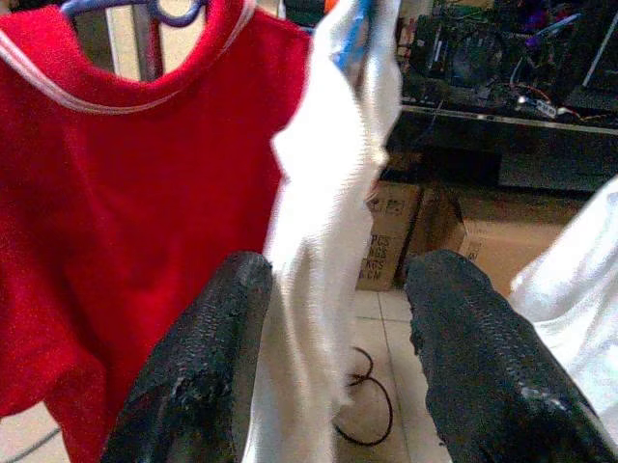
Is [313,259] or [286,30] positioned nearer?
[313,259]

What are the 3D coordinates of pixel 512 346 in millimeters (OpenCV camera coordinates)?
(33, 19, 63)

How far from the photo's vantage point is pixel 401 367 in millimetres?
1046

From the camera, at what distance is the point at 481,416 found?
63 mm

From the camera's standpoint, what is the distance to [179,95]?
265 millimetres

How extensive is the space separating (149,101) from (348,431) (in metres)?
0.874

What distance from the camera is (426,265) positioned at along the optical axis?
0.304 feet

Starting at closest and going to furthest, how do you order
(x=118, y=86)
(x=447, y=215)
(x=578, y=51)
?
(x=118, y=86) < (x=578, y=51) < (x=447, y=215)

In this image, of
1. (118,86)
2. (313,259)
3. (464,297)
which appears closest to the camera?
(464,297)

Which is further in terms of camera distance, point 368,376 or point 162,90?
point 368,376

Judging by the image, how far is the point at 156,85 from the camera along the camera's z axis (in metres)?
0.243

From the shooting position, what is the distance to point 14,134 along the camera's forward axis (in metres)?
0.230

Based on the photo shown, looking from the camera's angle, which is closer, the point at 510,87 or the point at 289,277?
the point at 289,277

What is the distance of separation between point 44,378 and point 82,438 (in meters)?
0.119

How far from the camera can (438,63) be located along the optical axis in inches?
34.62

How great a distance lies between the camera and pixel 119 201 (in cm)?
28.3

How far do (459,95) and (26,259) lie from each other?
0.794 metres

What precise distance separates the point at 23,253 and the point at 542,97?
87.6 centimetres

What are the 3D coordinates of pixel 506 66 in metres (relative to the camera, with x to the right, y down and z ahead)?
(0.439, -0.358, 0.849)

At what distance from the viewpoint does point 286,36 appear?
0.297m

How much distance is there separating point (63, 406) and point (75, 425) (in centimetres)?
3.3

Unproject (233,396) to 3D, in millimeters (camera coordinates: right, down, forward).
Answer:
(-11, 26, 62)

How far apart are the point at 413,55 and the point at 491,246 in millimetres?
471
